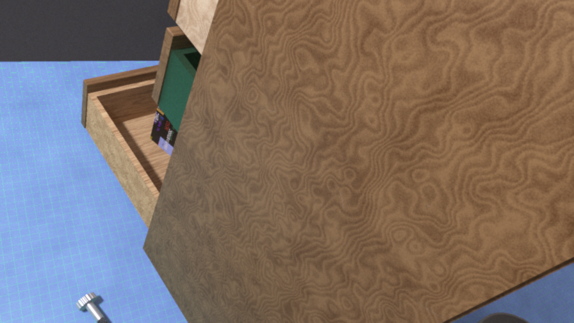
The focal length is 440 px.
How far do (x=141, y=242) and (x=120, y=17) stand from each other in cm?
163.4

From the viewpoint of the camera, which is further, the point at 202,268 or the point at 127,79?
the point at 127,79

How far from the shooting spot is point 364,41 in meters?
0.235

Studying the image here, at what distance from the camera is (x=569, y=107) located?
17.5cm

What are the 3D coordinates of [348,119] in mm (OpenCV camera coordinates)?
(37, -25, 261)

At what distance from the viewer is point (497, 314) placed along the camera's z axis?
689 millimetres

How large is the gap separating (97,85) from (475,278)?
557 millimetres

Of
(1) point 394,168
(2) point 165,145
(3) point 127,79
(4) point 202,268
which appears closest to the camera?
(1) point 394,168

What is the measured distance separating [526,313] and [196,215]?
2.244ft

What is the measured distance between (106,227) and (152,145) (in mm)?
154

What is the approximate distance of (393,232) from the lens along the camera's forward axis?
264mm

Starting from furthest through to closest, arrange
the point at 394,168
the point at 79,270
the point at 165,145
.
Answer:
the point at 165,145 → the point at 79,270 → the point at 394,168

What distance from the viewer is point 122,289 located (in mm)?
566

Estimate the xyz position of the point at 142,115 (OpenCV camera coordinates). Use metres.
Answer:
(-0.239, -0.076, 0.724)

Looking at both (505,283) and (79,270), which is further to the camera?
(79,270)

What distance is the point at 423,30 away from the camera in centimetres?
20.9

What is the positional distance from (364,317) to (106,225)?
0.427 metres

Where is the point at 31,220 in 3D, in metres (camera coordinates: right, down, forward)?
(-0.335, 0.077, 0.573)

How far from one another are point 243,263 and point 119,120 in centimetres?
39.6

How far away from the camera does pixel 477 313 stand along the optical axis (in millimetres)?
765

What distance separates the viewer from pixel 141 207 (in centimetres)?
60.9

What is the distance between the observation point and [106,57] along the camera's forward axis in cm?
178.6
